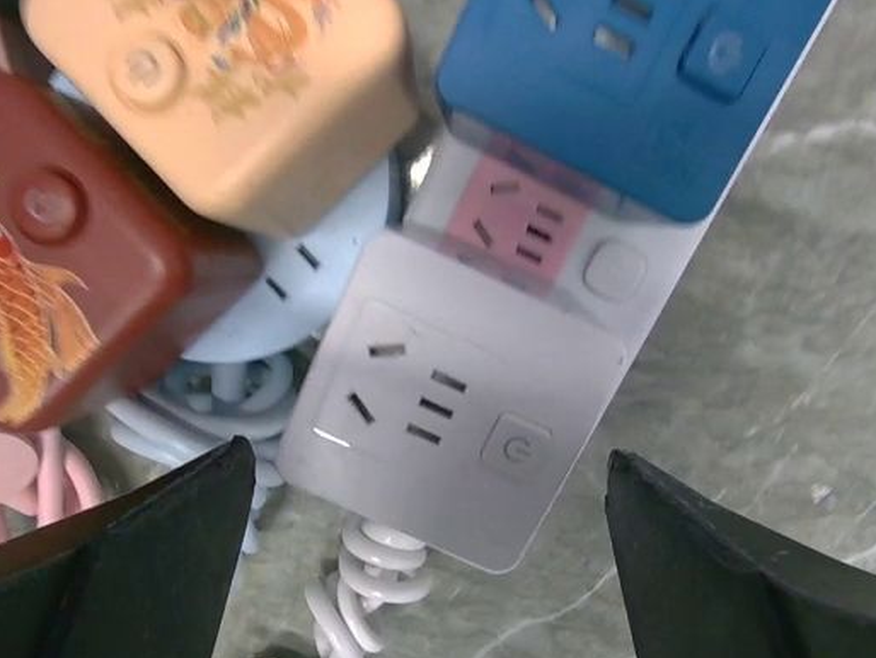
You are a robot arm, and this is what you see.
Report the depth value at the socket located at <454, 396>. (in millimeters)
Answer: Approximately 137 millimeters
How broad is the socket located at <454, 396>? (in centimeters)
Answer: Approximately 5.7 centimeters
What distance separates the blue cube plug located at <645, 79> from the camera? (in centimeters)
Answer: Approximately 12.1 centimeters
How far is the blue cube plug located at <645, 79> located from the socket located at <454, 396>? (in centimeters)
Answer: Approximately 7.0 centimeters
